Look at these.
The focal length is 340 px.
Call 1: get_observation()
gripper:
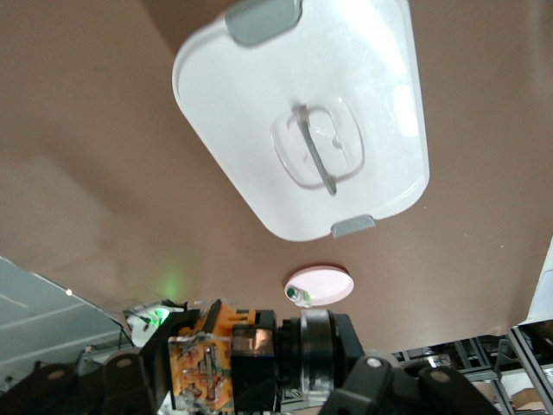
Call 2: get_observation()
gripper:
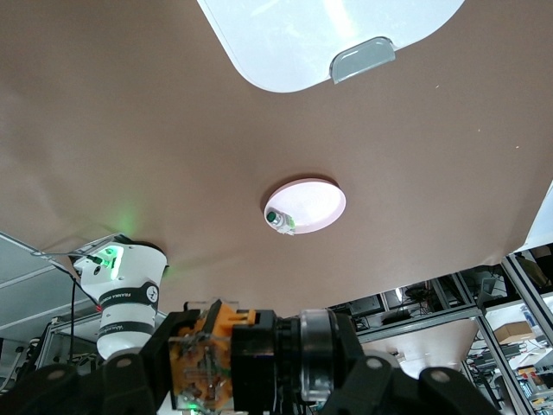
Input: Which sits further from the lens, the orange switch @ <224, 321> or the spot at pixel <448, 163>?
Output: The spot at pixel <448, 163>
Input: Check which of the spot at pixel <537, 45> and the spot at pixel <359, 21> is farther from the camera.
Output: The spot at pixel <537, 45>
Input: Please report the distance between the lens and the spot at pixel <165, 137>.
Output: 55.8 cm
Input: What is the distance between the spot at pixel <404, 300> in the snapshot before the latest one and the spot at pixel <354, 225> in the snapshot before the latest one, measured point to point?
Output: 63.6 cm
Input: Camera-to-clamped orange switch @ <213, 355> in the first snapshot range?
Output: 12.5 cm
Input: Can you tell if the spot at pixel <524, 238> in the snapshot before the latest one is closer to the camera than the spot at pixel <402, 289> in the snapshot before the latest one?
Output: Yes
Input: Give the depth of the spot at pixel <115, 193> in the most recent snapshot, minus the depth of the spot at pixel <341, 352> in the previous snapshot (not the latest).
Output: 51.9 cm
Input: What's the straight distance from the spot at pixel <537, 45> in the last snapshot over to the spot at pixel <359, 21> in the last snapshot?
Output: 40.3 cm
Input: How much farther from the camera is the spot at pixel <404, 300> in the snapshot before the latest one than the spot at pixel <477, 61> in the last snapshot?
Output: 48.3 cm
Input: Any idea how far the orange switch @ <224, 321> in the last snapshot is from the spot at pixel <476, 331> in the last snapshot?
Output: 221.5 cm
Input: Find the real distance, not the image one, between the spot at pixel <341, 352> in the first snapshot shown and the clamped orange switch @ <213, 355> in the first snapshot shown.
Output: 4.8 cm
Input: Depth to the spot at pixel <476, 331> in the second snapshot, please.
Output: 190.8 cm
